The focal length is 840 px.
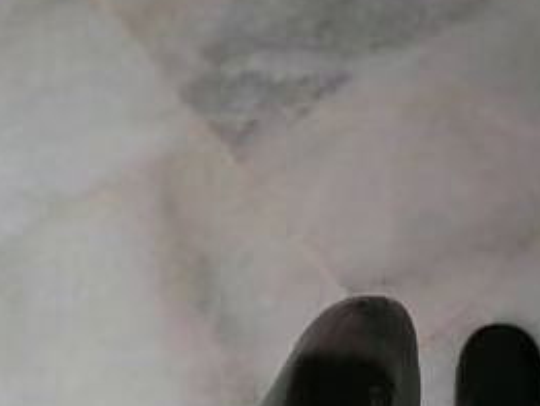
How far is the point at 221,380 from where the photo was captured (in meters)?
0.684

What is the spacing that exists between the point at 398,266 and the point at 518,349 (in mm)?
117

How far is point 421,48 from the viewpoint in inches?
27.27

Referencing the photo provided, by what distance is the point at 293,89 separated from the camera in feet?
2.331

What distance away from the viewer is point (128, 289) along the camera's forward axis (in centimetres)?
71.3

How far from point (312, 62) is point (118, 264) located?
233 millimetres

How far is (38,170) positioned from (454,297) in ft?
1.203

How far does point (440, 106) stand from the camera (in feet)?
2.235

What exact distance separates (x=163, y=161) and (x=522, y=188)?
30.0 centimetres

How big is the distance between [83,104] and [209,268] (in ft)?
0.589

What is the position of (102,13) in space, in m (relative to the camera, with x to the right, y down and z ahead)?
(-0.139, -0.161, 0.758)

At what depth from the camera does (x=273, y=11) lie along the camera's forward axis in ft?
2.382

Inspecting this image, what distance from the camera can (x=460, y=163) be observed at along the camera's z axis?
669 millimetres

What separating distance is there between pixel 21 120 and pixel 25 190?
0.061 m

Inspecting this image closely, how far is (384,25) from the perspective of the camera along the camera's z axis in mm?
703

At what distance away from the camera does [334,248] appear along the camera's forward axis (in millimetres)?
681

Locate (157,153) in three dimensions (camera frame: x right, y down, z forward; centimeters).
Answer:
(-9.1, -4.0, 72.6)

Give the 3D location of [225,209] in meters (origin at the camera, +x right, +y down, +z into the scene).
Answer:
(-0.035, 0.006, 0.706)
